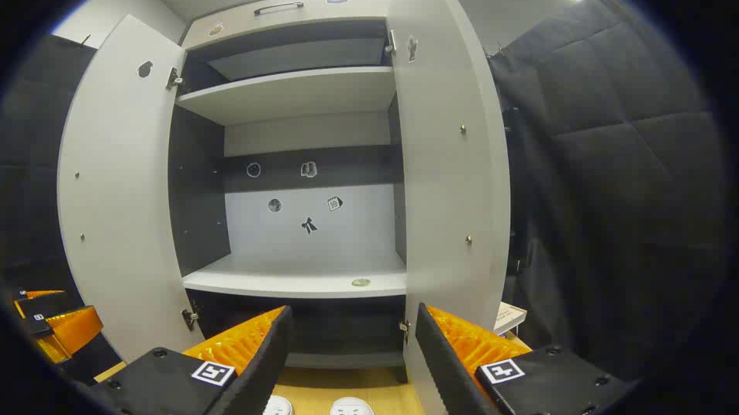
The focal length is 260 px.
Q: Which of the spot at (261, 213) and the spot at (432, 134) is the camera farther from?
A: I'd go with the spot at (261, 213).
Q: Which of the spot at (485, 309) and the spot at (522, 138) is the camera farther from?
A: I'd go with the spot at (522, 138).
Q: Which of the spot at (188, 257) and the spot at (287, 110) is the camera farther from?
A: I'd go with the spot at (287, 110).
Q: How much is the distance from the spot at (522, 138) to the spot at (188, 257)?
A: About 1223 mm apart.
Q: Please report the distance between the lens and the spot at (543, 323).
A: Approximately 696 mm.
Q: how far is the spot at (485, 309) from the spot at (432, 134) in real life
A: Just about 193 mm.
